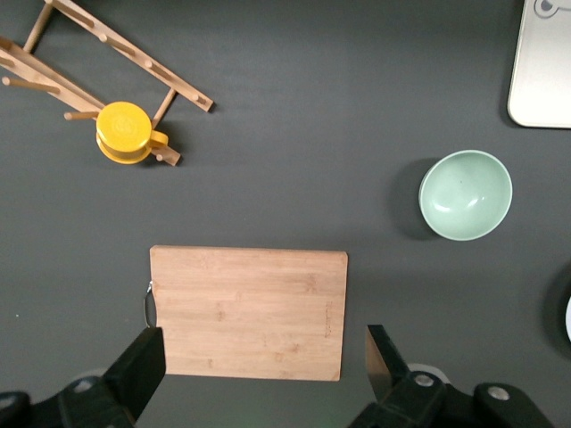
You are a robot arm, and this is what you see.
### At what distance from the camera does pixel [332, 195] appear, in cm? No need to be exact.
57

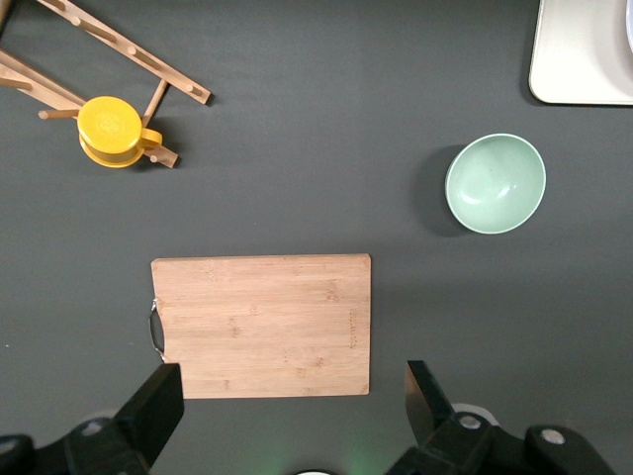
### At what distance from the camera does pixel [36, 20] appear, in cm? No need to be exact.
51

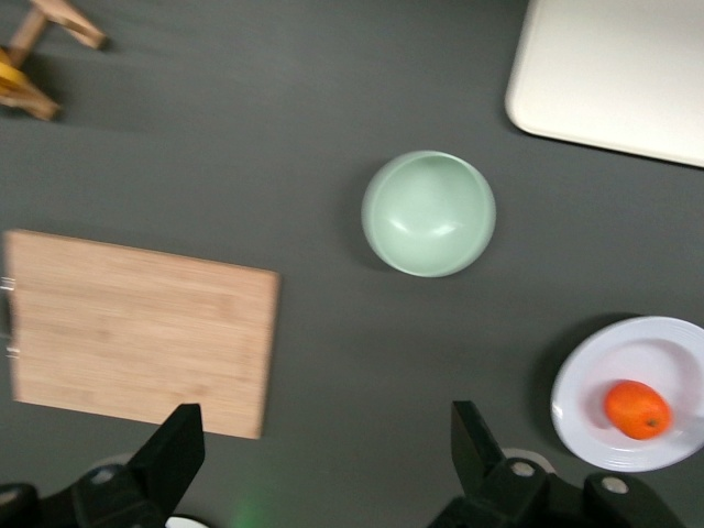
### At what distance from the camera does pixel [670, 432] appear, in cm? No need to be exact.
56

